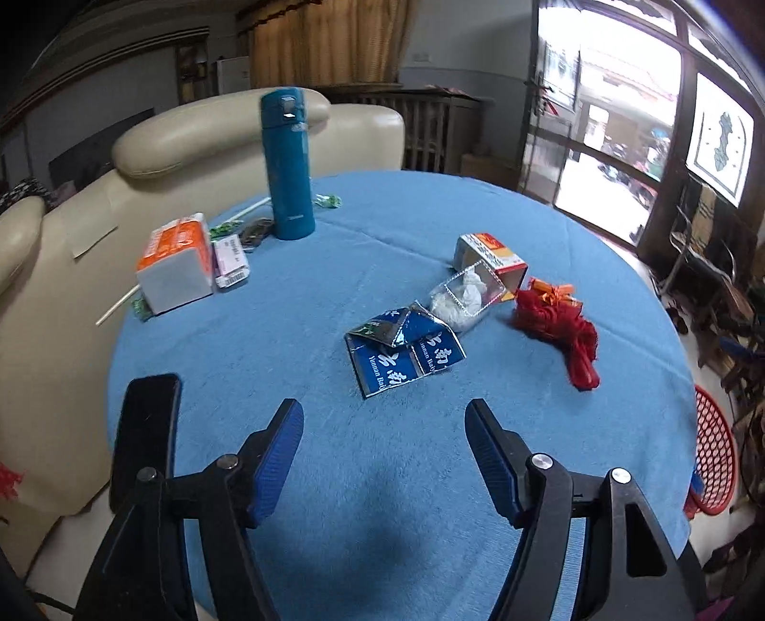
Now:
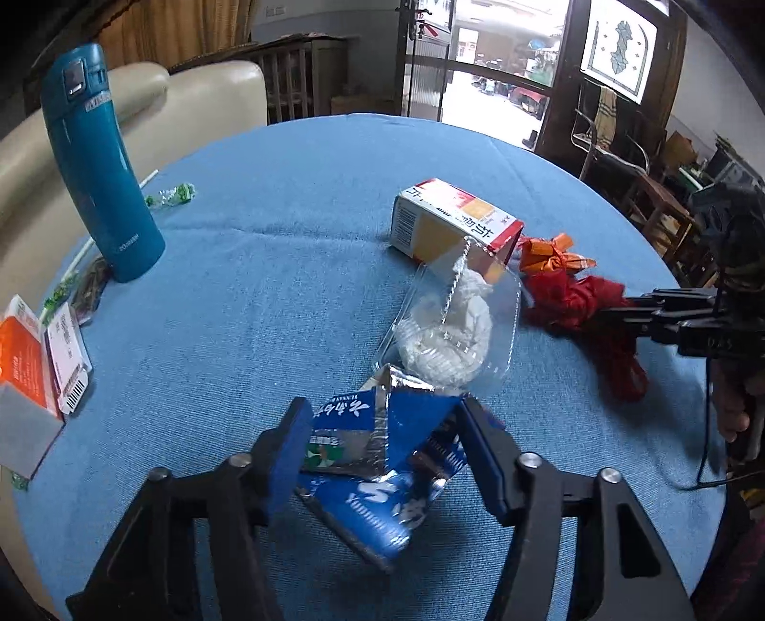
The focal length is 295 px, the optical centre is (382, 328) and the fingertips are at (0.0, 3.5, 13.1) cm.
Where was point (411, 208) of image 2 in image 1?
[464, 245]
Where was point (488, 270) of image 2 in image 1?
[487, 278]
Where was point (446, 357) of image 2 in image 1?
[450, 309]
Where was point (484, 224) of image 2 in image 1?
[501, 260]
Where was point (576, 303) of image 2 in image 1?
[544, 314]
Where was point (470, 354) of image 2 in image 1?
[462, 311]
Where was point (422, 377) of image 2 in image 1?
[436, 315]
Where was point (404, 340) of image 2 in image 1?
[433, 297]
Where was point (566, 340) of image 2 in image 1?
[542, 342]
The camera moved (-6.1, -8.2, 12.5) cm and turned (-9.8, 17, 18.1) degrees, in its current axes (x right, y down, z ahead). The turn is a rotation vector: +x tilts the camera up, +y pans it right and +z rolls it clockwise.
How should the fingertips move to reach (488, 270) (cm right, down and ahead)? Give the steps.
Match in image 1: (487, 278)
Lens distortion: small
Corrected for the turn = (487, 278) rotated by (9.8, -17, -18.1) degrees = (371, 211)
Disparity in x = 371 - 488 = -117 px
Pixels from centre = 371 - 382 = -11 px
Depth = (focal length * move right - pixels from centre * move ahead) / disparity = (295 * (-6.1) - (-11) * 12.5) / (-117) = (-1799.5 - (-137.5)) / (-117) = -1662 / (-117) = 14.2 cm
Right of the camera ~ 5.5 cm
Down from the camera ~ -3.0 cm
From the fingertips = (right, down, depth) - fingertips = (5.5, -3.0, 14.2) - (0.0, 3.5, 13.1) = (5.5, -6.5, 1.1) cm
Is that point where the fingertips would close? no
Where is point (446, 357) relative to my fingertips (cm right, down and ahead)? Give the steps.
Match in image 1: (450, 309)
Lens distortion: small
Corrected for the turn = (450, 309) rotated by (9.8, -17, -18.1) degrees = (346, 252)
Disparity in y = 252 - 357 = -105 px
Pixels from centre = 252 - 328 = -76 px
Depth = (focal length * move down - pixels from centre * move ahead) / disparity = (295 * (-8.2) - (-76) * 12.5) / (-105) = (-2419 - (-950)) / (-105) = -1469 / (-105) = 14.0 cm
Right of the camera = (x - centre x) * depth / focal length = (446 - 382) * 14.0 / 295 = 3.0 cm
Down from the camera = (y - centre y) * depth / focal length = (357 - 328) * 14.0 / 295 = 1.4 cm
From the fingertips = (right, down, depth) - fingertips = (3.0, 1.4, 14.0) - (0.0, 3.5, 13.1) = (3.0, -2.1, 0.9) cm
Is that point where the fingertips would close? maybe
